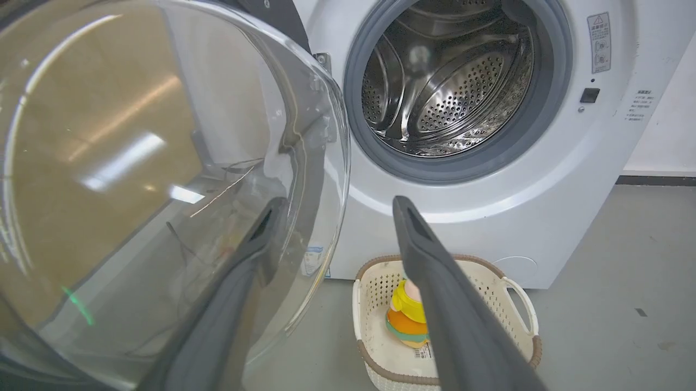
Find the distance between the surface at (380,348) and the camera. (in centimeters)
The surface at (380,348) sits about 55.3 cm away.
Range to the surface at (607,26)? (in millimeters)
The camera is 335 mm from the surface at (607,26).
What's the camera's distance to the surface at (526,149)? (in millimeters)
I'd estimate 449 mm.
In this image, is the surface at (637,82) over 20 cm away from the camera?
Yes.
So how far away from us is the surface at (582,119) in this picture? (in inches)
Close to 16.1 in.
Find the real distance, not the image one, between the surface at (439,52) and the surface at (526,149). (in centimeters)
Around 40.5 cm, point to point.
